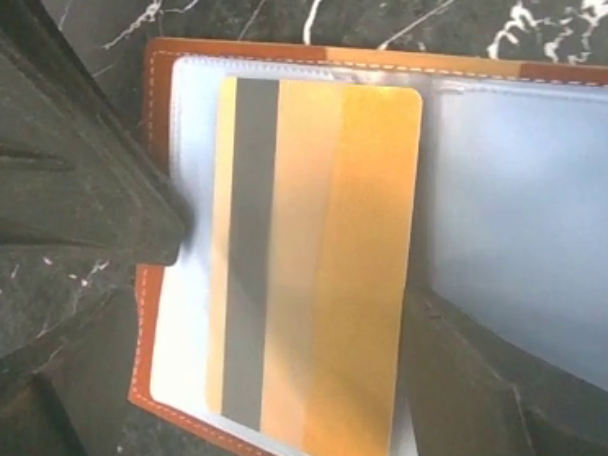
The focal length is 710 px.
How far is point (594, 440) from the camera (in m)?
0.063
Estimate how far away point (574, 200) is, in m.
0.130
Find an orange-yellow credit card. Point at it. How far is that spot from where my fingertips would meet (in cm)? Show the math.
Where the fingertips would meet: at (238, 295), depth ~ 14.9 cm
Orange-yellow credit card: at (316, 138), depth ~ 15.4 cm
Ahead = object depth - fingertip depth = 15.4 - 14.9 = 0.5 cm
Right of the fingertips ~ 1.7 cm
Down from the fingertips ~ -3.4 cm
Distance = sqrt(ahead**2 + right**2 + down**2) = sqrt(0.5**2 + 1.7**2 + (-3.4)**2) = 3.8 cm
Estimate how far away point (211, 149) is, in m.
0.174
